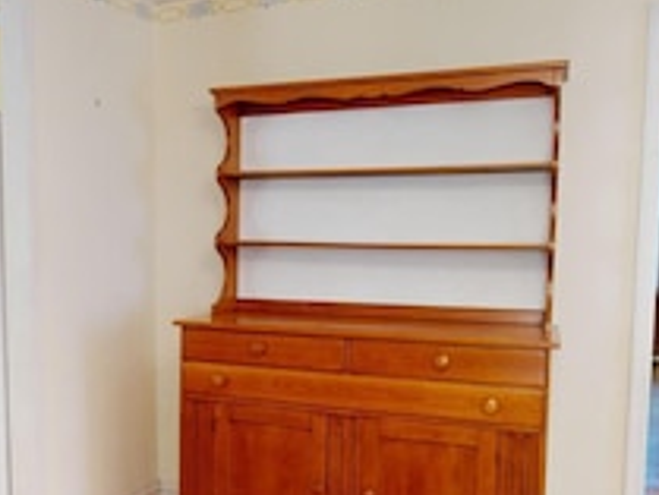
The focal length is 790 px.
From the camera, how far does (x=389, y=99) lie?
3.13 m

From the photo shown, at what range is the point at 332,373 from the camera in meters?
2.64

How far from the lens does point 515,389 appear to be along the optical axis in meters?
2.49

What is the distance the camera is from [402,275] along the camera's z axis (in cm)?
315

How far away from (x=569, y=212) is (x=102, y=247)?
1.78 m

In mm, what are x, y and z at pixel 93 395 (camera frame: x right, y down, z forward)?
(-974, 608, 3086)

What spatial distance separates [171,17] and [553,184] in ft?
5.71

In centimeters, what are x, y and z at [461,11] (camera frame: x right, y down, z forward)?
(46, -86, 306)

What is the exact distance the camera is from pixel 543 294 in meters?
2.97

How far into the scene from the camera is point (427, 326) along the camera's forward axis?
295cm

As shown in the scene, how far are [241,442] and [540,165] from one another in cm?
142

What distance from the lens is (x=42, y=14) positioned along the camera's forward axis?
2786 millimetres

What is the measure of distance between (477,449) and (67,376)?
1538mm

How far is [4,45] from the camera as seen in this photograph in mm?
2710

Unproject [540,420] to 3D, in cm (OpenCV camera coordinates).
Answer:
(63, 54, 247)

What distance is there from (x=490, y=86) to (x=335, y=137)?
2.14ft

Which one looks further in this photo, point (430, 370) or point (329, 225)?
point (329, 225)

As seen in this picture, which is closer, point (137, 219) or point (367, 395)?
point (367, 395)

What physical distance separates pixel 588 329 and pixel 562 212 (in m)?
0.43

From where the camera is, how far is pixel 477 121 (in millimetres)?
3066

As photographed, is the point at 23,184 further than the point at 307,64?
No
